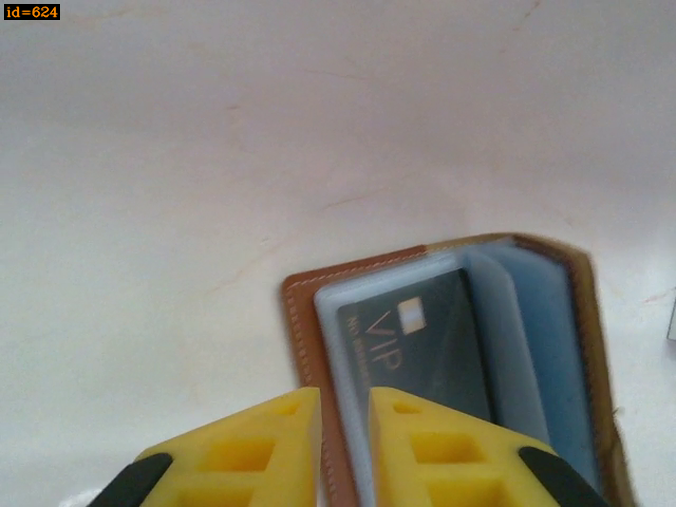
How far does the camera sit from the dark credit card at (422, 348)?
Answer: 157 mm.
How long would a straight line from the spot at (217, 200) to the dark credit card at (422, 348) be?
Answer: 92 mm.
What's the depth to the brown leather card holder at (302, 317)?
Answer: 143 mm.
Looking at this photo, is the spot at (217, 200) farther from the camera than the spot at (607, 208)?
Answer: No.
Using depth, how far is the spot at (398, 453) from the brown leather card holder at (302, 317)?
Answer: 84 mm.
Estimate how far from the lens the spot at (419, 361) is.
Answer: 156 mm.
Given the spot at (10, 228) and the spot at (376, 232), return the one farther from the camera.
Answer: The spot at (376, 232).
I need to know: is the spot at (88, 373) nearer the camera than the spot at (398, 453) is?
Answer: No.
